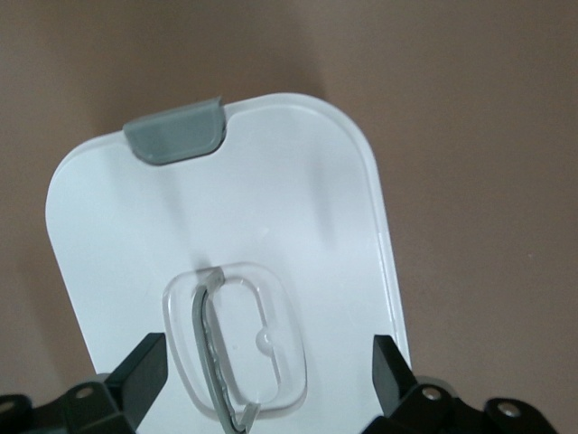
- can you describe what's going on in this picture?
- a white lid or container with rounded corners sits on a plain brown surface, with a grey clip on its edge and a grey handle set in a clear recessed panel. two black gripper fingers reach in from the bottom corners, one on each side.
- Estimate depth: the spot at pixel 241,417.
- 25.9 cm
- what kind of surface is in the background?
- a plain brown surface
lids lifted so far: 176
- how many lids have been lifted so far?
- 176 lids have been lifted so far.
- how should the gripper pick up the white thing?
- grip it by the grey handle
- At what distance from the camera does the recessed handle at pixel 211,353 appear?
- 23.9 cm
